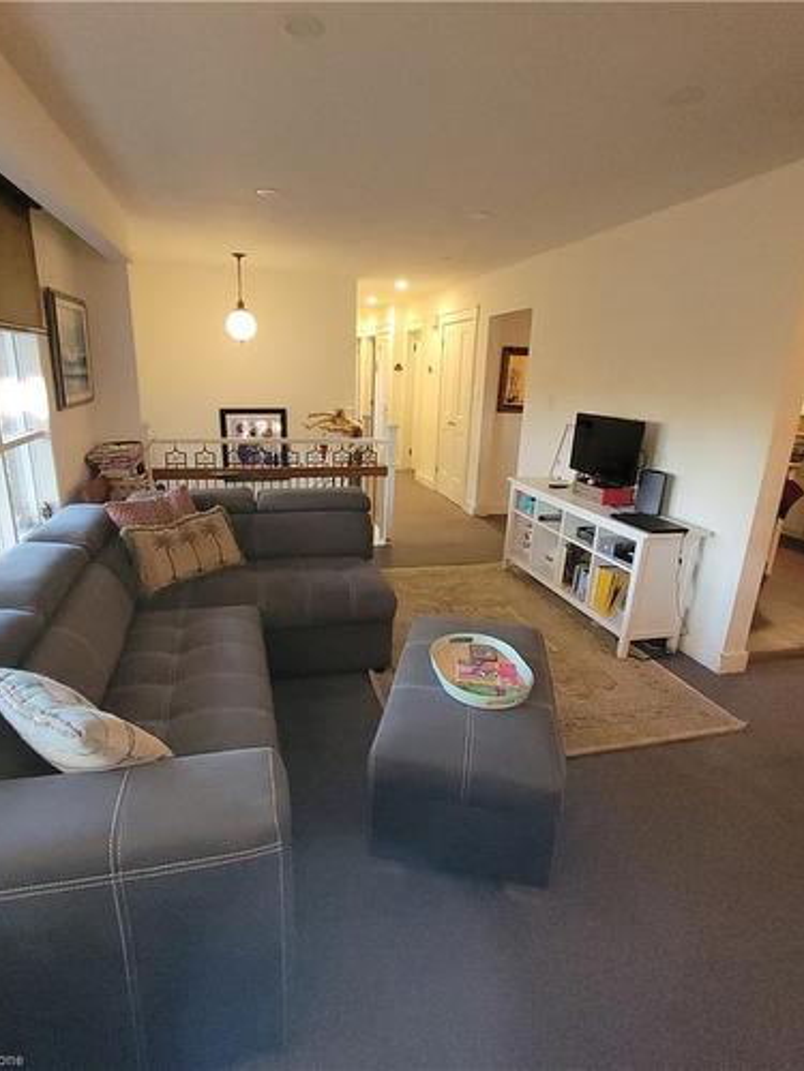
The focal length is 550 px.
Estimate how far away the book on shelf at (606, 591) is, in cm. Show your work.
Endpoints: (608, 565), (608, 617)
Actual size ≈ 30.4 cm
Size in the image = 617 - 565 = 52 px
Distance = focal length × actual size / size in the image = 550 × 30.4 / 52 = 321.5 cm
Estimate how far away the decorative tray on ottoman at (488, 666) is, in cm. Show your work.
Endpoints: (433, 671), (532, 671)
Actual size ≈ 35.4 cm
Size in the image = 532 - 433 = 99 px
Distance = focal length × actual size / size in the image = 550 × 35.4 / 99 = 196.7 cm
